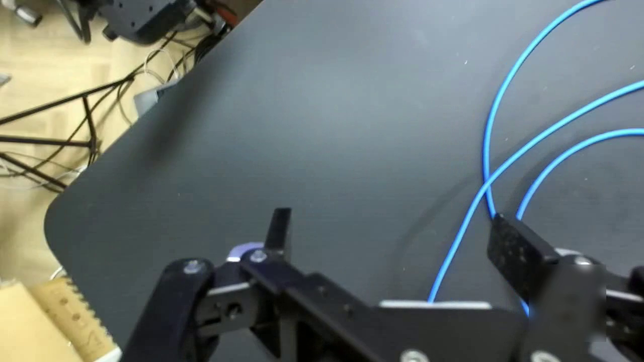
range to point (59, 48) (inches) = 59.1
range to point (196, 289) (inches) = 3.8
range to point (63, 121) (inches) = 59.1
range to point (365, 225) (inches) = 16.8
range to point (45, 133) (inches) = 59.9
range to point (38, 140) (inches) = 54.8
